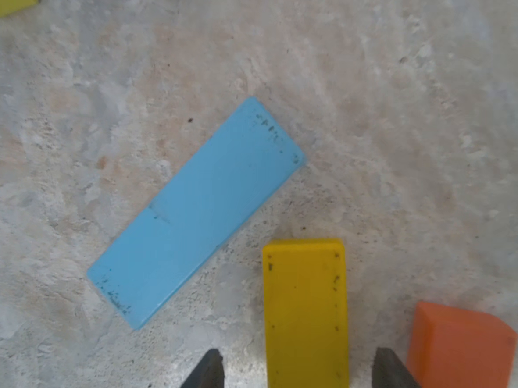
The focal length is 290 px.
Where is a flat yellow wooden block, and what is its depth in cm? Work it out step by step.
Pixel: (304, 301)
Edges: (265, 332), (347, 330)
Size in pixels = sqrt((347 - 265)**2 + (332 - 330)**2) = 82 px
Actual size ~ 2.8 cm
Distance = focal length * actual size / size in pixels = 290 * 2.8 / 82 = 9.9 cm
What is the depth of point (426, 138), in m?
0.110
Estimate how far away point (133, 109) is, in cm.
12.0
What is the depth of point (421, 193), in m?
0.111
